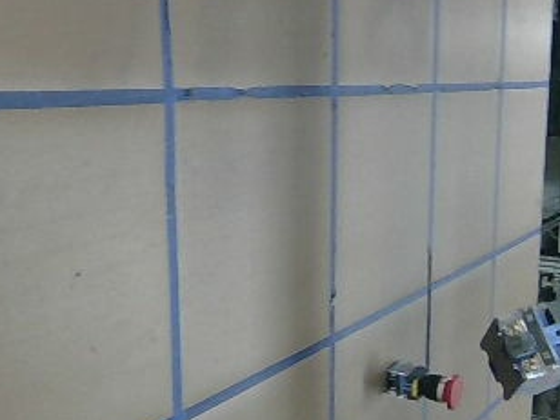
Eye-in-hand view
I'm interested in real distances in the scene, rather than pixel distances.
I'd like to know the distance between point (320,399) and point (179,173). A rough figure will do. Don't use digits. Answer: Thirty-two centimetres
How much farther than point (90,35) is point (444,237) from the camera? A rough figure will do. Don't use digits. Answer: Fifty-four centimetres
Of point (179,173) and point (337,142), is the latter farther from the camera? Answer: Yes
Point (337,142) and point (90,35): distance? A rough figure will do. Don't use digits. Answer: Thirty-three centimetres
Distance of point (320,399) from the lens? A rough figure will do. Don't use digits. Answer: Eighty-two centimetres
